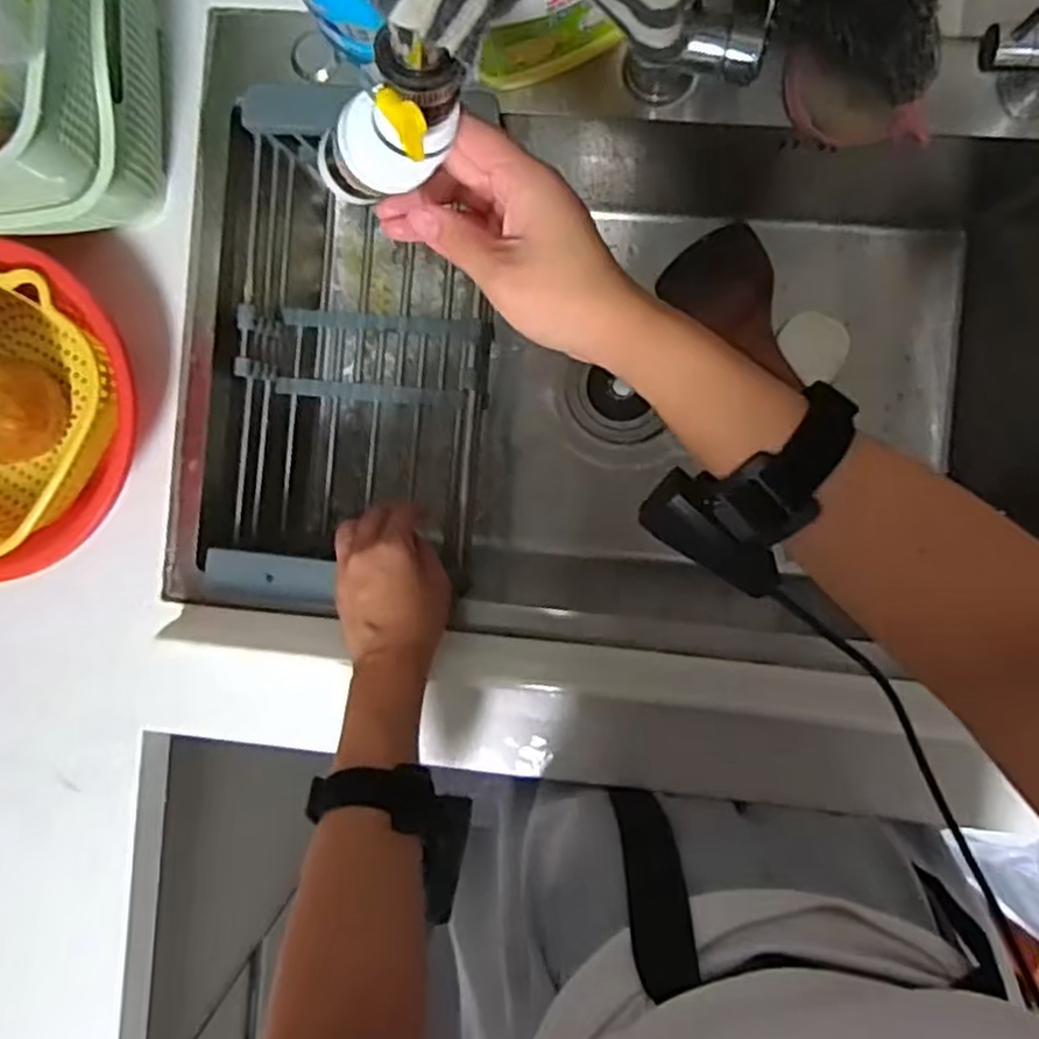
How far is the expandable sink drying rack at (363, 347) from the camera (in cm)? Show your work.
Edges: (338, 87), (295, 605)
Physical span ≈ 41.5 cm
Span in the image = √((338 − 295)² + (605 − 87)²) = 520 px
Focal length ≈ 790 px
Distance from the camera = focal length × physical span ÷ span in the image = 790 × 41.5 ÷ 520 = 63.0 cm
